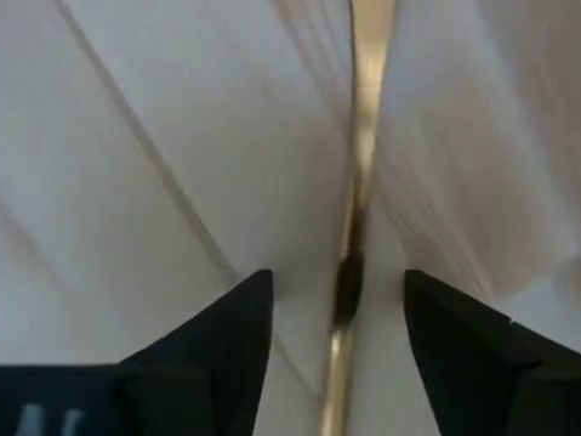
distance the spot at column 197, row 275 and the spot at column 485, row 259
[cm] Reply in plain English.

Straight-line distance, the spot at column 197, row 275 to the spot at column 485, row 259: 8.9 centimeters.

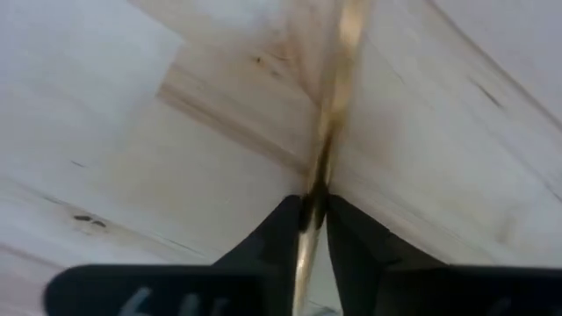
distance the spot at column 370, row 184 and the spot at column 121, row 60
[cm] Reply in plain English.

Straight-line distance, the spot at column 370, row 184 to the spot at column 121, row 60: 9.3 centimeters.

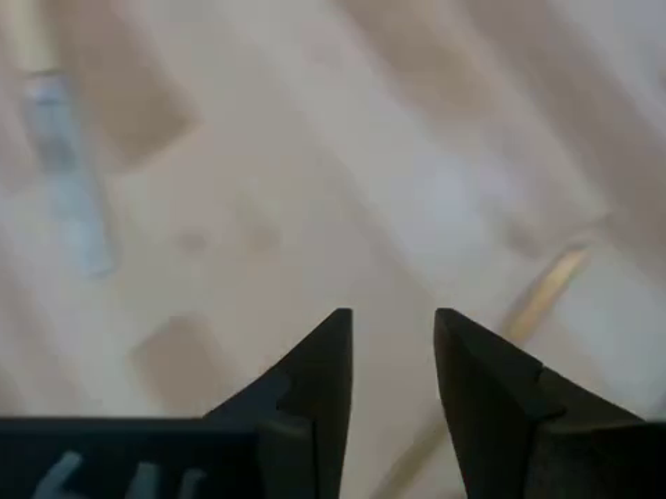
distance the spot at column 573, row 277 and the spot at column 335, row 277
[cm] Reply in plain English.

Straight-line distance, the spot at column 573, row 277 to the spot at column 335, row 277: 11.2 centimeters.

